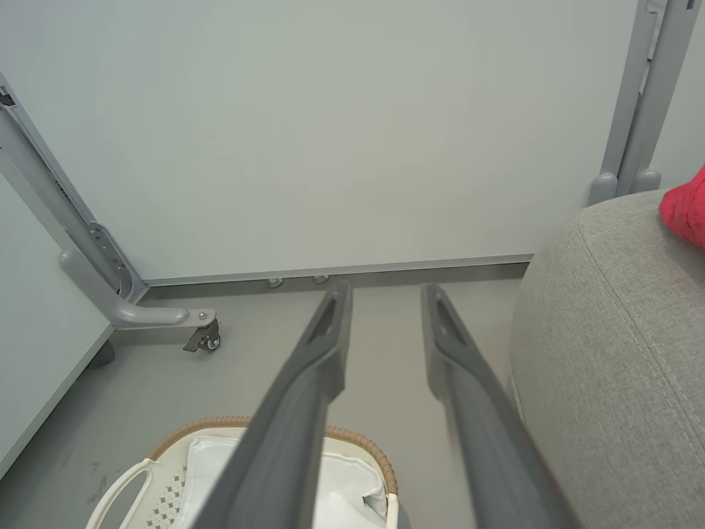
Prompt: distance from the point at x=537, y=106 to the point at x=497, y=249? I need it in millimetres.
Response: 263 mm

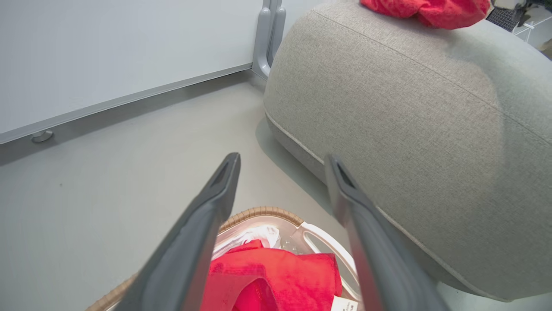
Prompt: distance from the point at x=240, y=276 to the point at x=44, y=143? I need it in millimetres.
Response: 504 mm

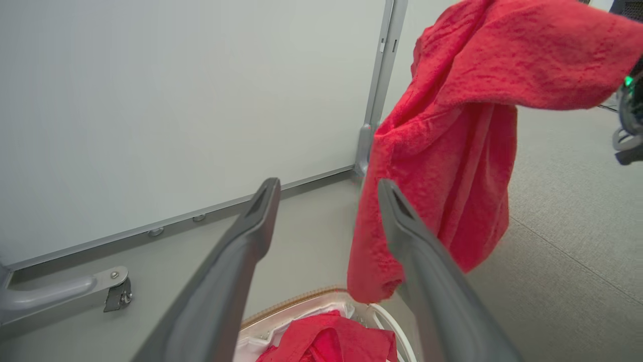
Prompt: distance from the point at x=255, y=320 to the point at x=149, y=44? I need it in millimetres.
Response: 509 mm

